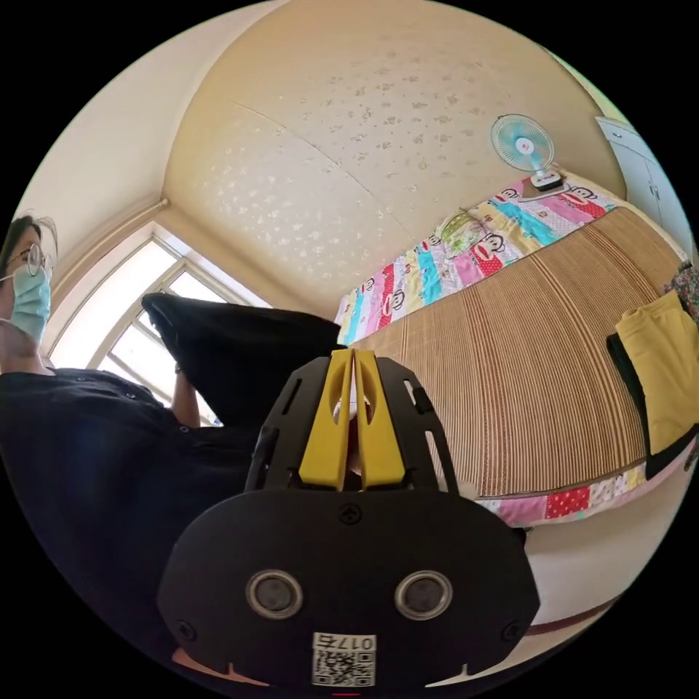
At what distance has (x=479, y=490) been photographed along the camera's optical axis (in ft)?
1.250

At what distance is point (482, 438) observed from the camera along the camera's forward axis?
0.460 m

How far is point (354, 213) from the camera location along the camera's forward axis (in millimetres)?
1351

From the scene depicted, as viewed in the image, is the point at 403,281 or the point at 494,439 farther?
the point at 403,281

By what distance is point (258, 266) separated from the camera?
201.5cm

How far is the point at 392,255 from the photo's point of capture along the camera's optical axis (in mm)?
1575

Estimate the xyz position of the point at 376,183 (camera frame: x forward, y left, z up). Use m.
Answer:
(1.110, -0.186, 1.196)

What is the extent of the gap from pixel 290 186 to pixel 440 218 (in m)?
1.179

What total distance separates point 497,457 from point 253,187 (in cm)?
223.8

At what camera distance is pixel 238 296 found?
2053 mm

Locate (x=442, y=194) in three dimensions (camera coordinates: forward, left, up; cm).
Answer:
(105.0, -63.3, 110.6)

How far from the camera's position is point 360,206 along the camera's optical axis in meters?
1.292

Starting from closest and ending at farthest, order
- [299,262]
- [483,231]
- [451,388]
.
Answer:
[451,388]
[483,231]
[299,262]

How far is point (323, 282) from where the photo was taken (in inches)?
79.72

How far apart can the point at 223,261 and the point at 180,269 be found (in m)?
0.589

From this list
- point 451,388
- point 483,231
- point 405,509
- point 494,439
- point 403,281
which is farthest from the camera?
point 403,281

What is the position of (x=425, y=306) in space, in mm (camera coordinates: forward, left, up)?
(981, -386, 256)

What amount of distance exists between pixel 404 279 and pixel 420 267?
140mm

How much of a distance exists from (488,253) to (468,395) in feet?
2.374

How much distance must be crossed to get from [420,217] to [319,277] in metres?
1.133

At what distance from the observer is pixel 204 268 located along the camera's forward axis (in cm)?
183.2

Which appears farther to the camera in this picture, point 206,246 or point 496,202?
point 206,246
